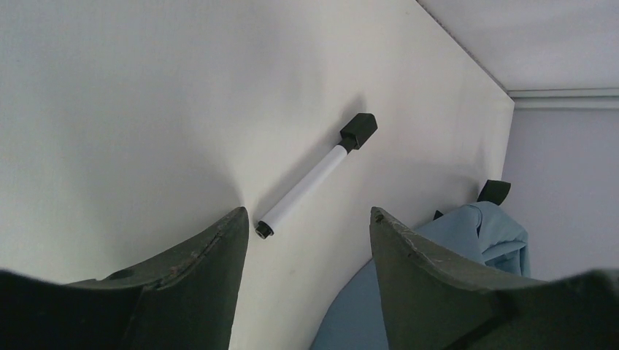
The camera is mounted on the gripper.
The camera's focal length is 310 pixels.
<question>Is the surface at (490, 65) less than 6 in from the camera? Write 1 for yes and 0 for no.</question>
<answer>0</answer>
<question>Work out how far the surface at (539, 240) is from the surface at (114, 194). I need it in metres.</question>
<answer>About 0.639 m apart.</answer>
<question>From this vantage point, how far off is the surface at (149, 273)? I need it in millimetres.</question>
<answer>74 mm from the camera.</answer>
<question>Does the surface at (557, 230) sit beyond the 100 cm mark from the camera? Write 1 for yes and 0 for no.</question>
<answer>0</answer>
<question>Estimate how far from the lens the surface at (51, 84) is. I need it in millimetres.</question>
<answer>About 89 mm from the camera.</answer>
